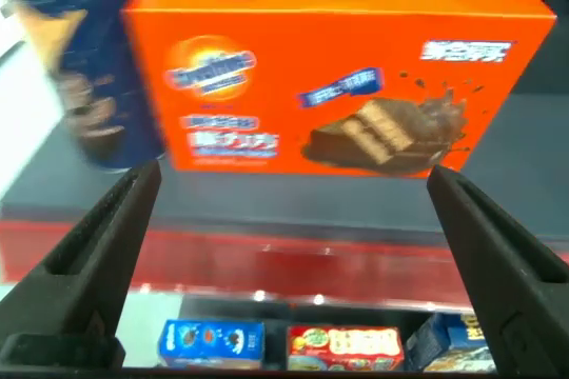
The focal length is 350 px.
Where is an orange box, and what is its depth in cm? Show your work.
Pixel: (337, 87)
Edge pixels: (150, 88), (510, 88)
Size in the image = 510 - 150 = 360 px
Real size ≈ 17.9 cm
Depth = focal length × real size / size in the image = 350 × 17.9 / 360 = 17.4 cm
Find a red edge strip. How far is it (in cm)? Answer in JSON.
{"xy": [190, 262], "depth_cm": 20.5}
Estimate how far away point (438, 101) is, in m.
0.174
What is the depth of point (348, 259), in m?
0.195
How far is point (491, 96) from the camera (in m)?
0.170
